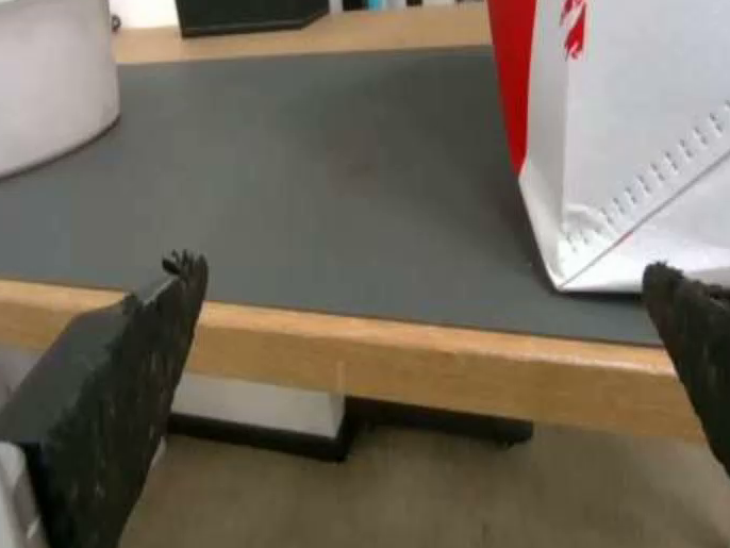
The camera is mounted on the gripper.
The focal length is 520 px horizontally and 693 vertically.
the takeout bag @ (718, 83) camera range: 17.8 centimetres
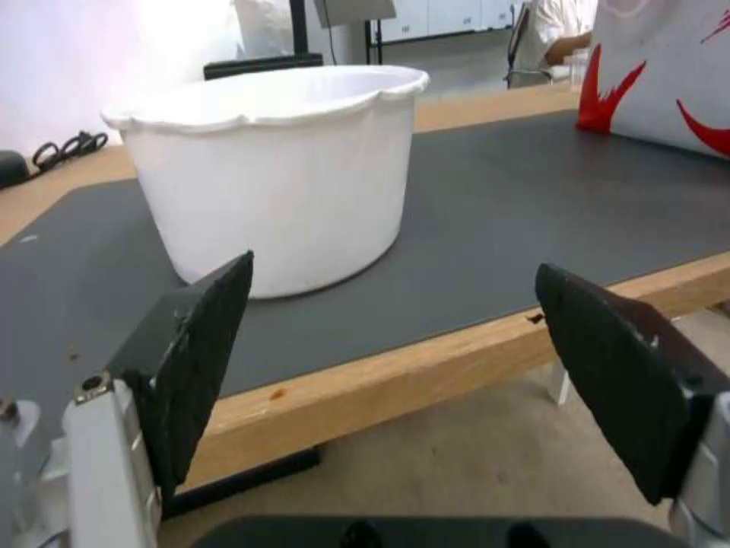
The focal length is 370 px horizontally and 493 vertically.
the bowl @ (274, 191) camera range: 21.3 centimetres
